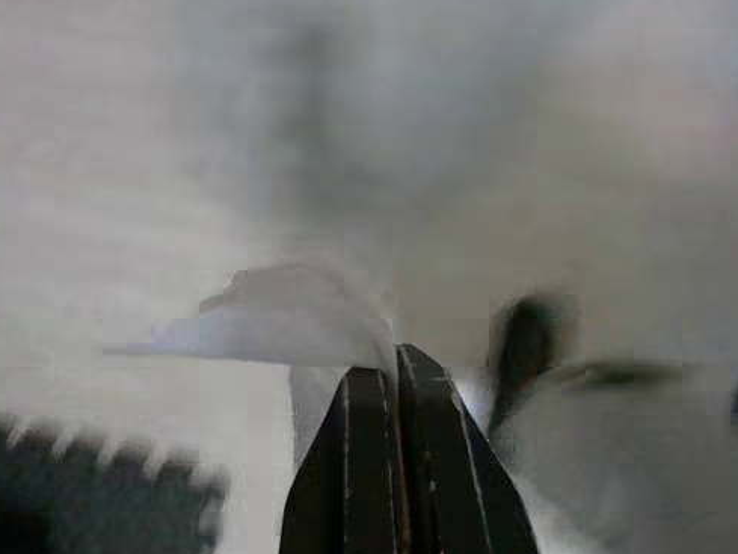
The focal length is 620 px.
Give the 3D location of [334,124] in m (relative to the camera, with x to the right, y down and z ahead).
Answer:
(-0.037, -0.158, 0.636)

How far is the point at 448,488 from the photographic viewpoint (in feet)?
0.232

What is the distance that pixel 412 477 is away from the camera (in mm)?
73

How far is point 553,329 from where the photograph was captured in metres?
0.619

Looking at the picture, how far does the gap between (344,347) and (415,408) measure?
0.083 feet

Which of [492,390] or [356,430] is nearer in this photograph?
[356,430]

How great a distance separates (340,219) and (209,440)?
0.882ft

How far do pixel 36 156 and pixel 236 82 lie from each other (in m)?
0.241

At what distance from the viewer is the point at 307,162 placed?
0.638m

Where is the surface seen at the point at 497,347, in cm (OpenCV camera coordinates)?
(12.9, 7.2, 62.1)

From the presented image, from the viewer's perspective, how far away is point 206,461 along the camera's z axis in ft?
2.075

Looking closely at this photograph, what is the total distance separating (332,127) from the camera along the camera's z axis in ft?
2.087

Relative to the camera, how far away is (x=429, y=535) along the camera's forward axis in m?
0.067

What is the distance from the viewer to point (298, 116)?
63.9 centimetres

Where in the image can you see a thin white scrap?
(276, 328)

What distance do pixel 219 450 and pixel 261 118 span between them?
35.1 cm

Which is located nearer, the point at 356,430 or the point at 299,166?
the point at 356,430
